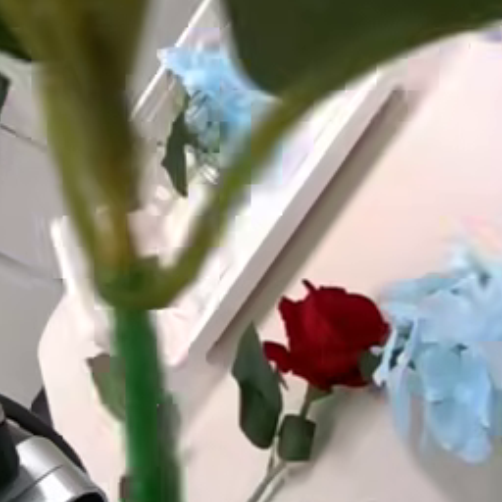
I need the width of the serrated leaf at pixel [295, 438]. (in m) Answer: 0.025 metres.
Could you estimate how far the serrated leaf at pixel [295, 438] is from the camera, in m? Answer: 0.545 metres.
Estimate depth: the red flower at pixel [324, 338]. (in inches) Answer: 20.3 inches.
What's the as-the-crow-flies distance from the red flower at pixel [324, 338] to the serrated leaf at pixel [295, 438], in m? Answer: 0.085 metres.
